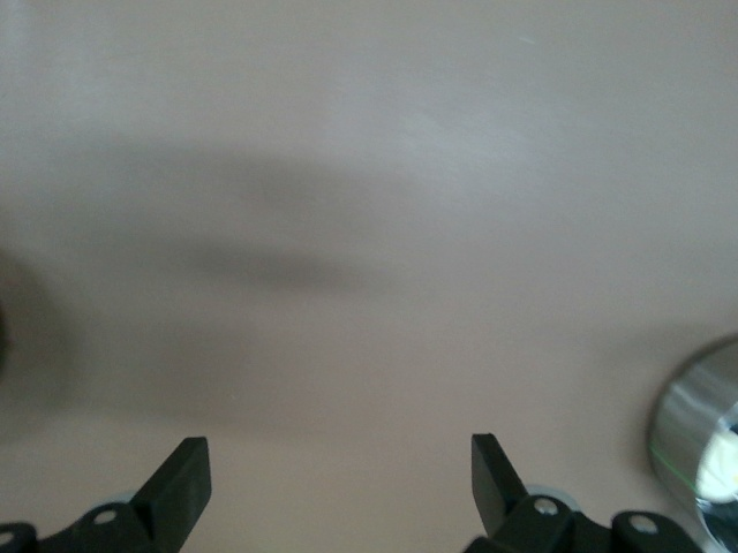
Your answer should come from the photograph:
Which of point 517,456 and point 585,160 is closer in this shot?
point 585,160

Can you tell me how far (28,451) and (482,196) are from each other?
59.0 cm

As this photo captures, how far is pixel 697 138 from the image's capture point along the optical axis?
16.33 inches

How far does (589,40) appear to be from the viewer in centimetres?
39.5

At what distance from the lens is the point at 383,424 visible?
1.642ft

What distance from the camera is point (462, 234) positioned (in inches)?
17.44

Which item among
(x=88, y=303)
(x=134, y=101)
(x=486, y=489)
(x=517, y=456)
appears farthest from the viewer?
(x=517, y=456)

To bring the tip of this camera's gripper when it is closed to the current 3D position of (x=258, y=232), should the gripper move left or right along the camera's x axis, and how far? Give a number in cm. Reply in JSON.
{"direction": "left", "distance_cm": 10.2}

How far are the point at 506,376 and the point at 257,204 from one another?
317 millimetres

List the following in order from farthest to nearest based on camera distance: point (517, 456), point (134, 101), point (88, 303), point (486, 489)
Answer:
1. point (517, 456)
2. point (88, 303)
3. point (134, 101)
4. point (486, 489)

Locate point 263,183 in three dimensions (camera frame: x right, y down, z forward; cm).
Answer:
(-10.6, -9.2, 43.4)

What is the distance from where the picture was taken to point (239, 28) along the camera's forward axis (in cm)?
39.8

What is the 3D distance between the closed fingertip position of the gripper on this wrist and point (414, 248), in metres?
0.302

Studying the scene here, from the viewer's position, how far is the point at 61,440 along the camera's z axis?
0.514 metres

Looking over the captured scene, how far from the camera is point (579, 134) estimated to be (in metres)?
0.416

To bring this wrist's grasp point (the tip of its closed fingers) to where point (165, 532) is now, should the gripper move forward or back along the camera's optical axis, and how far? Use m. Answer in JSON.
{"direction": "back", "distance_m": 0.047}

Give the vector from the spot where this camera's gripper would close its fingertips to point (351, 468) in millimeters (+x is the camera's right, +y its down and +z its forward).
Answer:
(-13, 161, 352)

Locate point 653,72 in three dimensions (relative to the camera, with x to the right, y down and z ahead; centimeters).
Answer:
(25.5, -18.8, 40.1)

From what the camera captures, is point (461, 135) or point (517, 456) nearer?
point (461, 135)

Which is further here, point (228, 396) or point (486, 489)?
point (228, 396)

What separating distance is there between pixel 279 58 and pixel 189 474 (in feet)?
1.238

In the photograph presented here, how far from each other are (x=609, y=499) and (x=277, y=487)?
0.393 metres

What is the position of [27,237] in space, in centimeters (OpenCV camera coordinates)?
(-35.3, -4.1, 45.3)

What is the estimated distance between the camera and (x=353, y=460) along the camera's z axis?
1.684 feet

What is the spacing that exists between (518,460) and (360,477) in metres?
0.183

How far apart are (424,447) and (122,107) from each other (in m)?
0.470

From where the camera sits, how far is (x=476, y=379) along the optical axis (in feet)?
1.587
